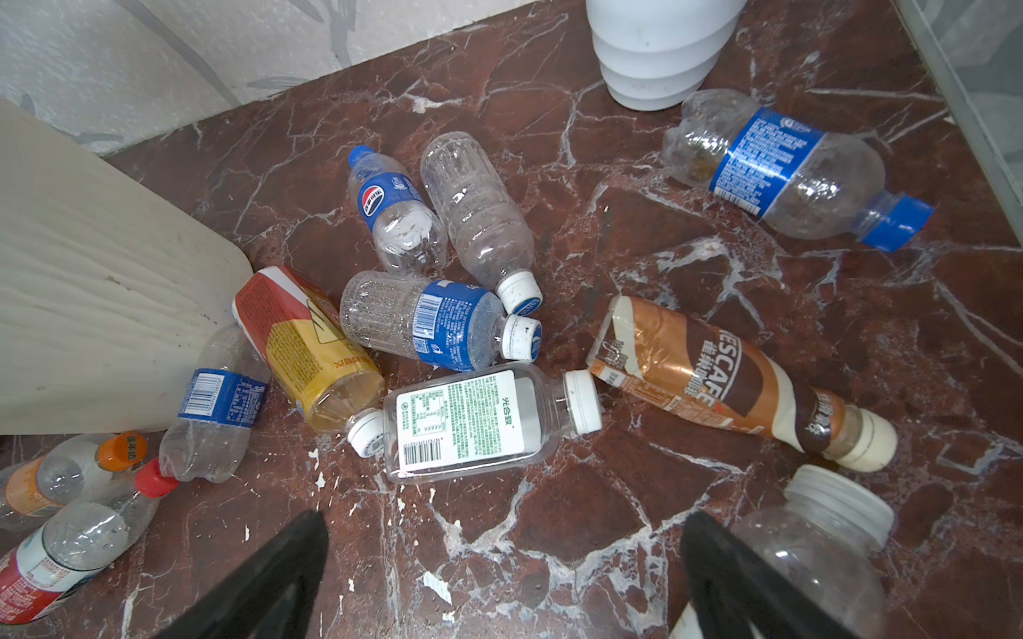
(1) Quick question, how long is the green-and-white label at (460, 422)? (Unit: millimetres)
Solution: 91 mm
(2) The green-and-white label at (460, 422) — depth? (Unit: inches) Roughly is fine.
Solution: 10 in
